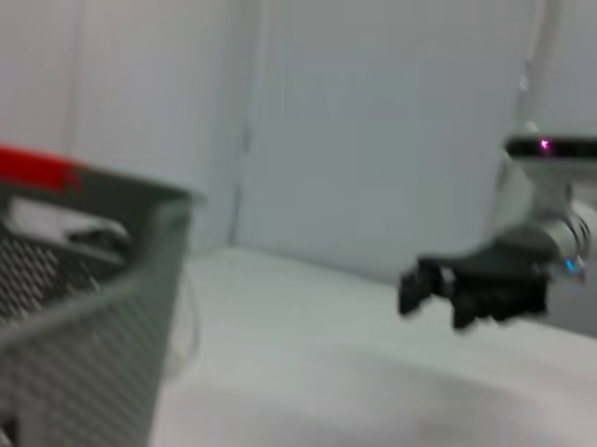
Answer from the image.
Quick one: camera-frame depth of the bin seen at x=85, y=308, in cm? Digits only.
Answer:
24.8
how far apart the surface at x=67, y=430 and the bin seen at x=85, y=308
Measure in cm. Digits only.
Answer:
6.7
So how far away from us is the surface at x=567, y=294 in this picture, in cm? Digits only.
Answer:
83.4
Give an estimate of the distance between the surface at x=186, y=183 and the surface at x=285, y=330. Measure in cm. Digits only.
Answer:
26.5
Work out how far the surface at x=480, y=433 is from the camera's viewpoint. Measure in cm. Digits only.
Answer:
49.3
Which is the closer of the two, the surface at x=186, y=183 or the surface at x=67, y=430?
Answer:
surface at x=67, y=430
